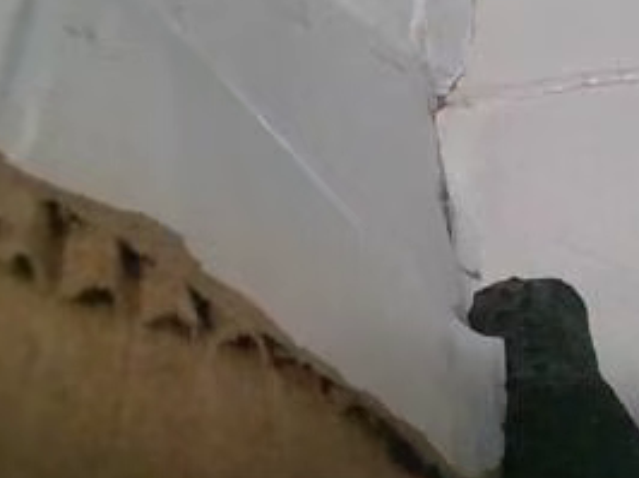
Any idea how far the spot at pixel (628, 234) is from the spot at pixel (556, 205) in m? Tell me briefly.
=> ~0.009 m
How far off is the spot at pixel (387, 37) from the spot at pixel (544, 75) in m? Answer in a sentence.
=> They're about 0.026 m apart.
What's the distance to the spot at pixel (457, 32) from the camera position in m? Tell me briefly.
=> Approximately 0.135 m.
